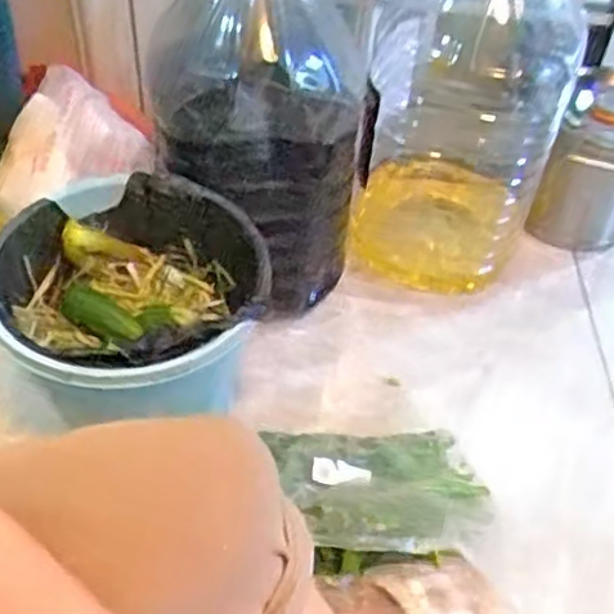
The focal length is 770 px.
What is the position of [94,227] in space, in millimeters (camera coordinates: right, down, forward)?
(-221, -83, 803)

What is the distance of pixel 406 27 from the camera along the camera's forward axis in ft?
3.30

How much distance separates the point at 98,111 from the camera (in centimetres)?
108.3

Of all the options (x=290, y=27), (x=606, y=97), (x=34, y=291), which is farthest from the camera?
(x=606, y=97)

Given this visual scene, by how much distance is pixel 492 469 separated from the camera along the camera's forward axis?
908 mm

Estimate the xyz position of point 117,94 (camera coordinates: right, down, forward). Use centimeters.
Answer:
(-29.1, -32.6, 118.5)

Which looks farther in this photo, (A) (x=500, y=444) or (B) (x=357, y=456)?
(A) (x=500, y=444)

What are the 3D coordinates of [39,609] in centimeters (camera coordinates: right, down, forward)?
(-10.7, 12.1, 30.7)

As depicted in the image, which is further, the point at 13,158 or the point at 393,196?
the point at 393,196

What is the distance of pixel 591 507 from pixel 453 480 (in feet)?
0.67

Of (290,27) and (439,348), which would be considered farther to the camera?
(439,348)

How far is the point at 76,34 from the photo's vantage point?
118.3cm

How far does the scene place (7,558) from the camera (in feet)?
1.00

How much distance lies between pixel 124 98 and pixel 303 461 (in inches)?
27.60

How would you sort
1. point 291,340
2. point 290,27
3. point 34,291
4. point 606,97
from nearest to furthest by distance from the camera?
1. point 34,291
2. point 290,27
3. point 291,340
4. point 606,97

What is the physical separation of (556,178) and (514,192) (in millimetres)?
146

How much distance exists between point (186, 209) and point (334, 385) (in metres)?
0.31

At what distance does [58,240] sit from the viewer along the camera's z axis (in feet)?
2.63

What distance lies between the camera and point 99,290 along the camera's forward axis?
0.81 meters

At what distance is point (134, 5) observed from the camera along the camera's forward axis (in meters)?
1.15

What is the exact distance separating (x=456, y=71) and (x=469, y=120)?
96mm

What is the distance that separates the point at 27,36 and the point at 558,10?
787 millimetres

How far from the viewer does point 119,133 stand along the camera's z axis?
3.625 ft
